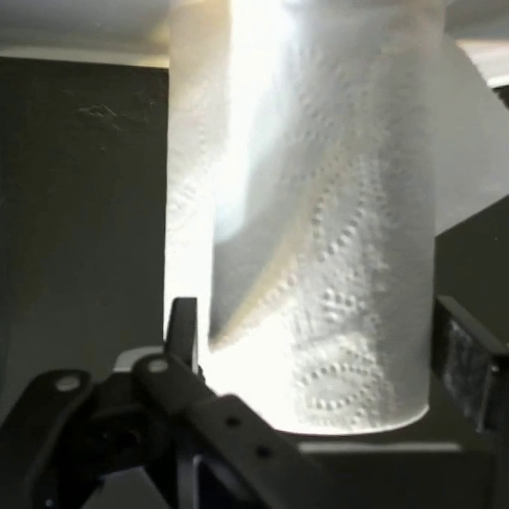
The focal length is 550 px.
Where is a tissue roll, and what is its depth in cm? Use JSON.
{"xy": [316, 123], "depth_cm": 12.8}
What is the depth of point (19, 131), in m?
0.256
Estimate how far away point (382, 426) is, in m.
0.144
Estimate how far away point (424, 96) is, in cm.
13.5
